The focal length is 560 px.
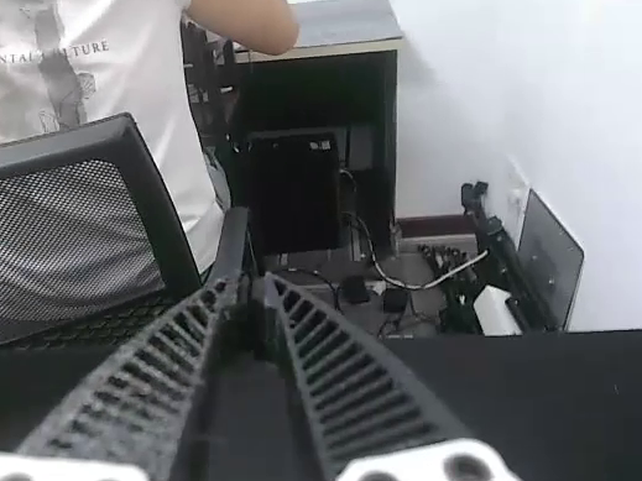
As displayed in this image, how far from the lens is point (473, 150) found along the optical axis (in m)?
1.391

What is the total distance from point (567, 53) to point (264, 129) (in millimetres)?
640

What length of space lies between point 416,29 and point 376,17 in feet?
0.344

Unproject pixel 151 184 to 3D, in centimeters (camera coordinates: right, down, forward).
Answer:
(-15.5, -5.1, 50.7)

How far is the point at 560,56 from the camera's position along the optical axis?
970mm

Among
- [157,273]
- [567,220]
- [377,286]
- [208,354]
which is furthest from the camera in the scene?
[377,286]

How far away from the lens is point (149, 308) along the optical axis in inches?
24.93

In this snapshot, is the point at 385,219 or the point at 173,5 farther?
the point at 385,219

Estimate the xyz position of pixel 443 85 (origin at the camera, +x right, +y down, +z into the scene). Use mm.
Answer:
(289, -366, 1329)

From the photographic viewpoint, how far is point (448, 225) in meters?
1.478

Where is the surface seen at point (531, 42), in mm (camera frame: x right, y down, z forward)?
(396, -373, 1064)

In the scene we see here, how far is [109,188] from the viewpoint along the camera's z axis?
20.08 inches

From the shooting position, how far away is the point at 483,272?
1.252m

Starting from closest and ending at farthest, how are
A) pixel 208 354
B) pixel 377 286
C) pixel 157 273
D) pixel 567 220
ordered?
pixel 208 354 < pixel 157 273 < pixel 567 220 < pixel 377 286

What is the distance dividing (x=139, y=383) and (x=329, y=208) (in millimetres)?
1303

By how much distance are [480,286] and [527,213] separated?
0.190 m

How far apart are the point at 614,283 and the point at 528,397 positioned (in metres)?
0.575

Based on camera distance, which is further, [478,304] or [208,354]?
[478,304]

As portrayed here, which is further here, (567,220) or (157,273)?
(567,220)

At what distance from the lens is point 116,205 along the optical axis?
53.1 centimetres

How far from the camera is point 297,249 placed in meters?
1.443

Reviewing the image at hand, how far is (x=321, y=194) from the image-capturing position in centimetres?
137.1

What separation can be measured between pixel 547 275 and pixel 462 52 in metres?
0.537
